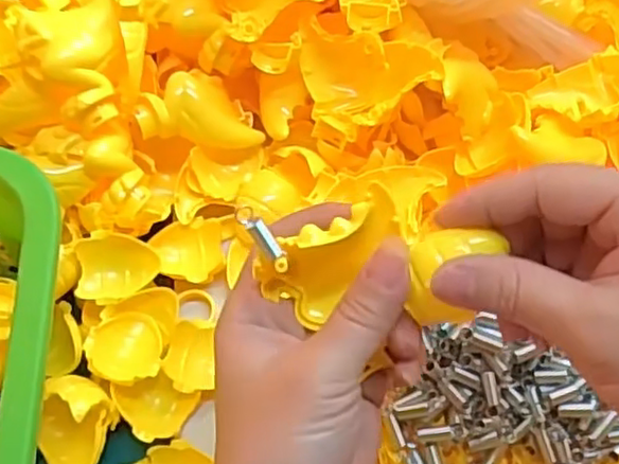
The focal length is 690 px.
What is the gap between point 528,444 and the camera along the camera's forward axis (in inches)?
13.03

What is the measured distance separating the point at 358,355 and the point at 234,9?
0.25m

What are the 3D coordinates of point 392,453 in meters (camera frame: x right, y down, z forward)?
(0.039, 0.103, 0.319)

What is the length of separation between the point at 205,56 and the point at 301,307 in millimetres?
198

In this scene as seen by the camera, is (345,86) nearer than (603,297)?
No

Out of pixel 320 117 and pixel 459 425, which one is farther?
pixel 320 117

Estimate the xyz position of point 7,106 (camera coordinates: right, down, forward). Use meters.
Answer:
(-0.160, -0.067, 0.375)

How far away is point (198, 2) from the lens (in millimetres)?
397

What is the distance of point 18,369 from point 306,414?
5.42 inches

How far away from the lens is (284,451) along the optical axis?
231 millimetres

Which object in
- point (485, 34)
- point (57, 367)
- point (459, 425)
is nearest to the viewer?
point (459, 425)

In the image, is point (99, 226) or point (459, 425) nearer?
point (459, 425)

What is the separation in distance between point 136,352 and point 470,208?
0.709 feet

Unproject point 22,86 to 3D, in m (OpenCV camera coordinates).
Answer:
(-0.152, -0.078, 0.374)

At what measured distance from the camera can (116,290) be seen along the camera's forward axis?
38.5cm

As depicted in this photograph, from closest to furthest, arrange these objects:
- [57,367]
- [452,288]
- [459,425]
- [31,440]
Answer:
[452,288] < [31,440] < [459,425] < [57,367]

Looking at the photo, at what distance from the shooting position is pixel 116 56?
1.220 feet

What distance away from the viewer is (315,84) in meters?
0.40

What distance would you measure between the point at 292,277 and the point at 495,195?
0.09 metres

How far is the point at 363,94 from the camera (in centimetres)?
40.5

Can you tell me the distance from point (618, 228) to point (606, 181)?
15mm

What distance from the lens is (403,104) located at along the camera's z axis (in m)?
0.42

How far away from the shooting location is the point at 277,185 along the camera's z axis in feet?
1.36
